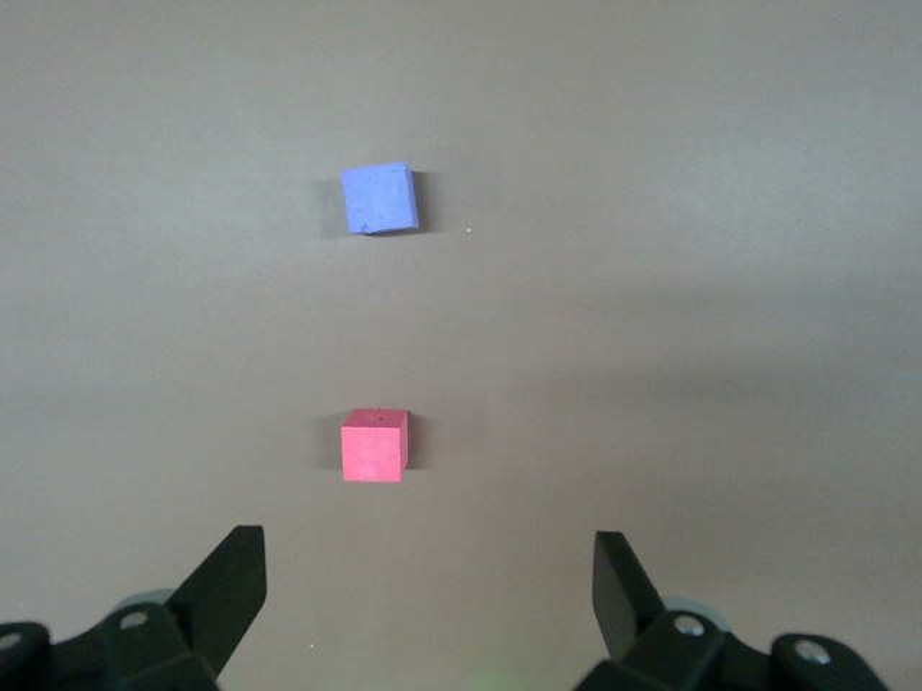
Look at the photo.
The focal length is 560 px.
1. How far does the hand need to go straight ahead to be even with the purple-blue cube at <379, 190>? Report lengths in centimetres. Round it.
37
2. left or right to line up w/ the purple-blue cube at <379, 190>?
left
3. Along the approach vector, what's the offset from the TCP to the pinkish-red cube at <376, 446>? Report lengths in centimetres. Round it.
40
4. Relative to the claw's center line in the wrist camera, how far up or down is the purple-blue cube at <379, 190>? Report lengths in centimetres. Round it. Use signs: + is down.
-18
5. Left or right of the gripper: the pinkish-red cube at <376, 446>?
left
